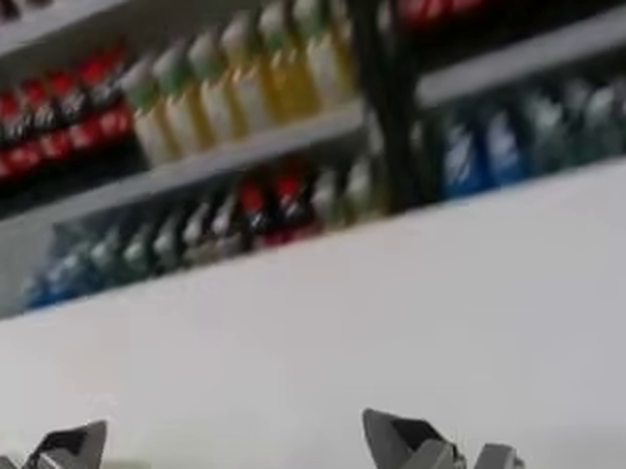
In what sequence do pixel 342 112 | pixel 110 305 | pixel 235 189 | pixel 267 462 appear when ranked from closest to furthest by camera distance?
pixel 267 462
pixel 110 305
pixel 342 112
pixel 235 189

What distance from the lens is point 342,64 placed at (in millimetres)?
1264

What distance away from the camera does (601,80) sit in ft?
4.487

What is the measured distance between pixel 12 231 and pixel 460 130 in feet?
3.264

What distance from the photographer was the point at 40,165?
4.566 ft

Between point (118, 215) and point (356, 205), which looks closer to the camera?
point (356, 205)

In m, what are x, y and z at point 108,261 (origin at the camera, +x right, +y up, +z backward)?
(-0.466, -0.060, -1.452)

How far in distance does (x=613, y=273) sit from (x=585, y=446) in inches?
5.25

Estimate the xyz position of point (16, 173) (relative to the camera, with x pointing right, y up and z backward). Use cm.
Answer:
(-65.5, 13.6, -139.9)

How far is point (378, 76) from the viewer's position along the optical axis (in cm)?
115.6

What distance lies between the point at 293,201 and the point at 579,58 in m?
0.631

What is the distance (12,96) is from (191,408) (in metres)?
1.218

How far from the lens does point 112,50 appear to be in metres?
1.434

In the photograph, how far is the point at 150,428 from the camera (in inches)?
15.57

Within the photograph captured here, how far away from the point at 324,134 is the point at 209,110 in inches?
9.19

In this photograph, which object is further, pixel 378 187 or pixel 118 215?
pixel 118 215

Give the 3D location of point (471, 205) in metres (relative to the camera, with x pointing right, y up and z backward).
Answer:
(0.117, 0.020, -0.519)

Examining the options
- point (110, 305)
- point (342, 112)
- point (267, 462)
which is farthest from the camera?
point (342, 112)

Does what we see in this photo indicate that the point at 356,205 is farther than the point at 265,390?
Yes

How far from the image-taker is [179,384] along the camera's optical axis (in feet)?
1.406

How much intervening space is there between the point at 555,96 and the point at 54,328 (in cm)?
110.6

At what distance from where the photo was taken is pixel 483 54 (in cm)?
122.3

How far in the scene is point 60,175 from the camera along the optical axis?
140.9cm
